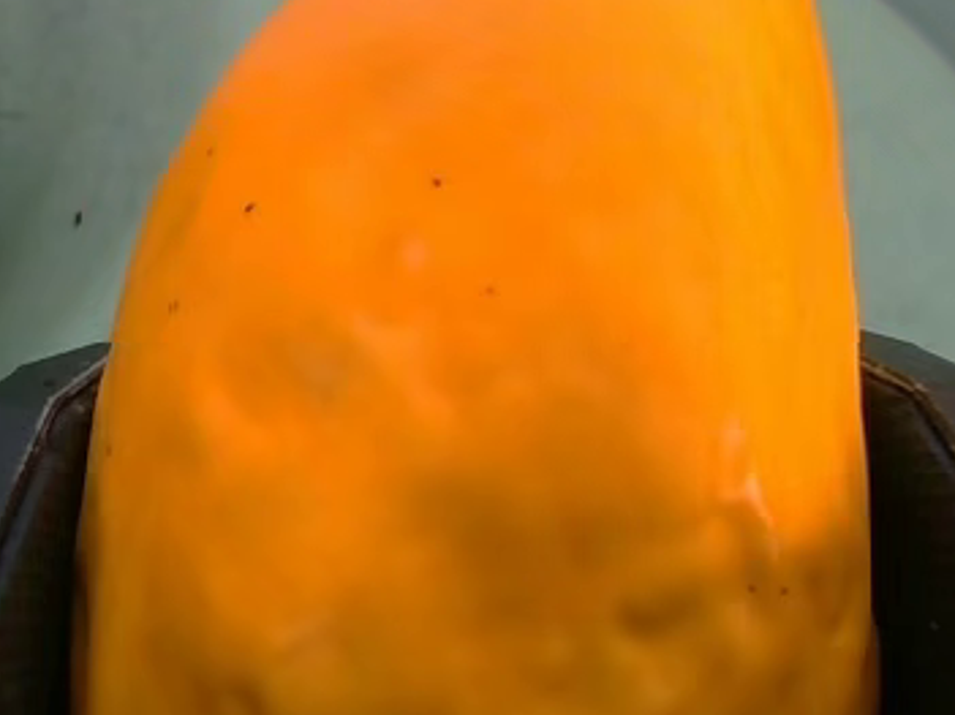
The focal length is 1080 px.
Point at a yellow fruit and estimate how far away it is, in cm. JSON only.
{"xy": [477, 651], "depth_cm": 5.7}
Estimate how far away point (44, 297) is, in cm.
13.2
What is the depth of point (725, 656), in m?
0.059
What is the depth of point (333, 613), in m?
0.058
